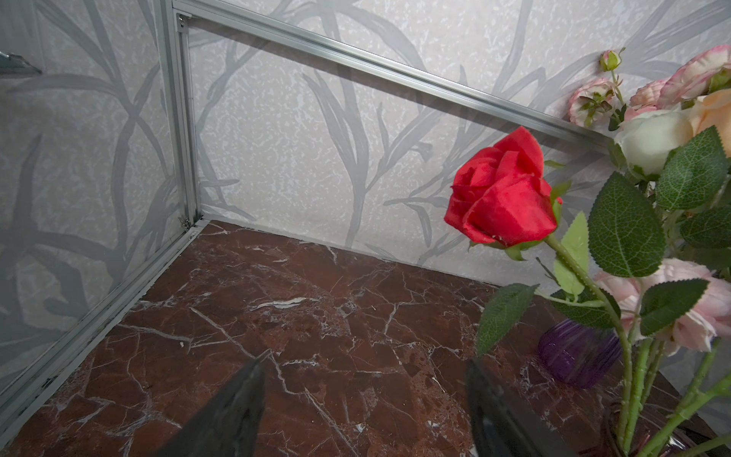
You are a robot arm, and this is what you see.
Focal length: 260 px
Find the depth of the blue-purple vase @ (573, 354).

49.0 centimeters

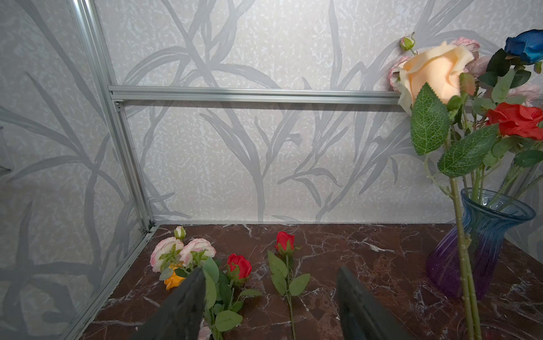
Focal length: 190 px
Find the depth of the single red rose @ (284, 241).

51.7 centimeters

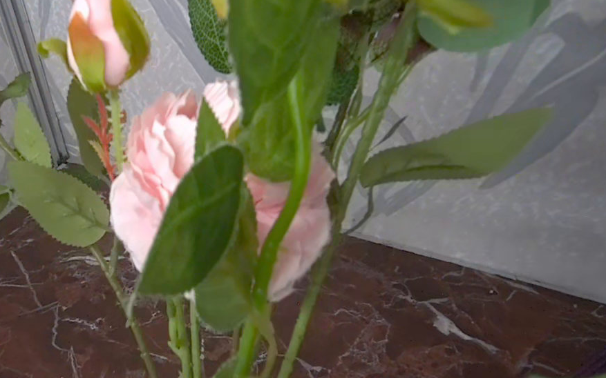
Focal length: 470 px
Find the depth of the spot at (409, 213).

69.7 centimeters

